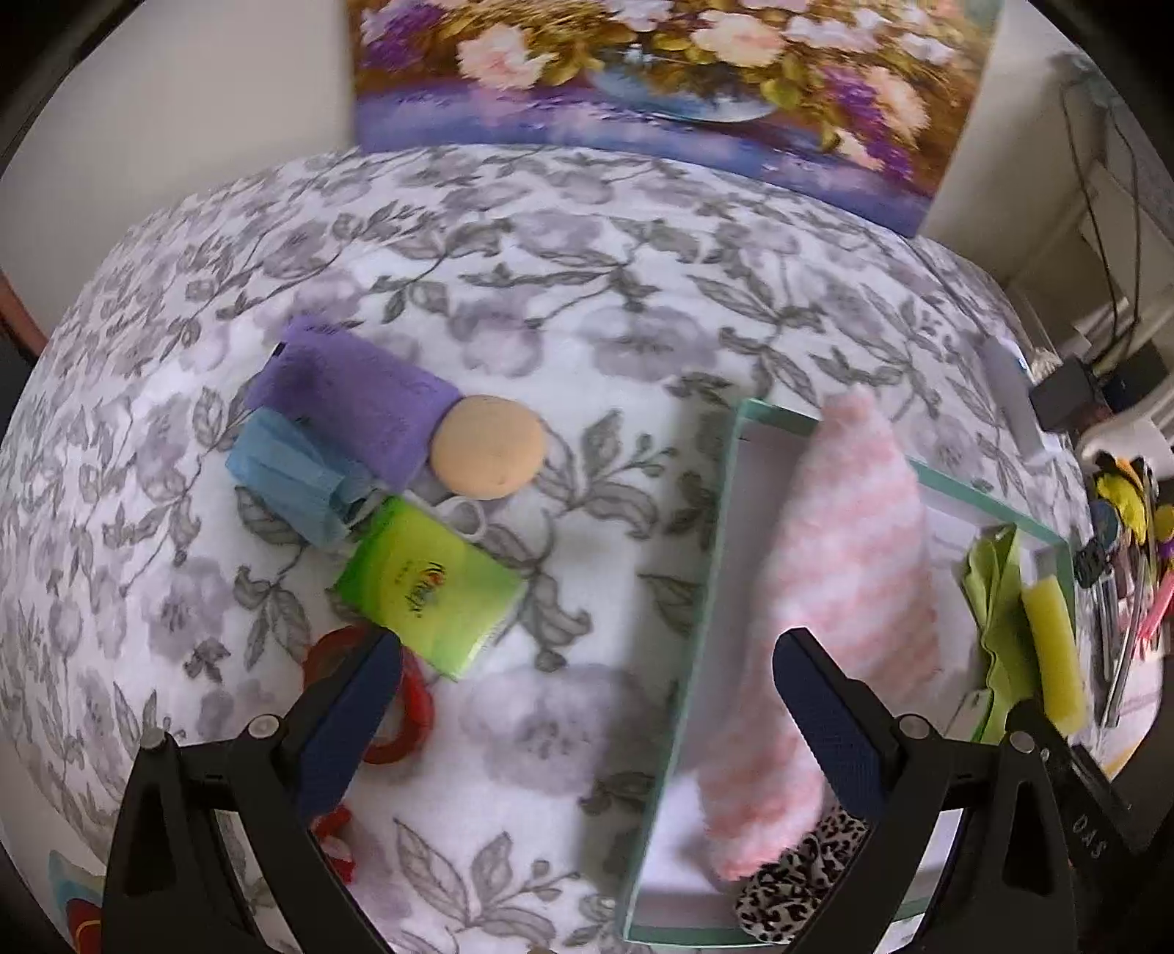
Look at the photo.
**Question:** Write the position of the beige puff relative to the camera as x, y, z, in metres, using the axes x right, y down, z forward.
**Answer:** (-0.041, -0.020, 0.187)

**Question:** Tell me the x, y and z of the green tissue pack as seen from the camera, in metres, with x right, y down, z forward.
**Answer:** (-0.057, 0.031, 0.157)

